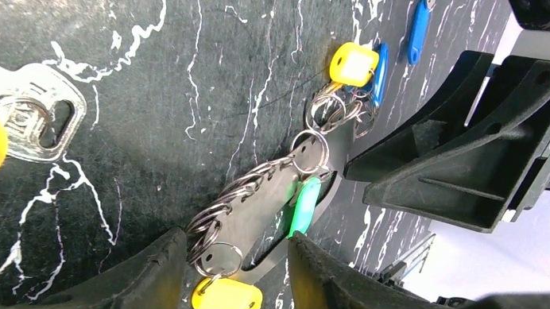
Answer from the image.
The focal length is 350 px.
With respect to the gripper tips, the lateral displacement of the yellow key at column 227, row 299 is 0.4cm to the left.
